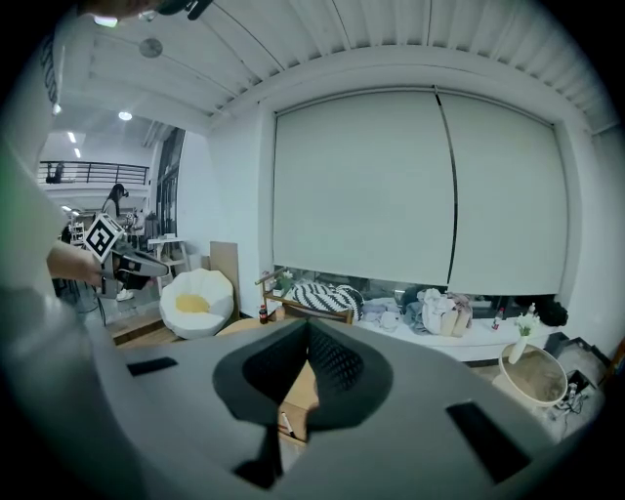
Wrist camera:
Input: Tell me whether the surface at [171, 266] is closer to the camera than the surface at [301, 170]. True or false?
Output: False.
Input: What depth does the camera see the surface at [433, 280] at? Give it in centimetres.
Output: Maybe 101 cm.
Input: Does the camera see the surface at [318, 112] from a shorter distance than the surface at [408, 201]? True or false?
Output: False.
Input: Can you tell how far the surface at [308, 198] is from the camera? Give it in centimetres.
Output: It's roughly 141 cm from the lens.
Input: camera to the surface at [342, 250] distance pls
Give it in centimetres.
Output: The surface at [342, 250] sits about 133 cm away.
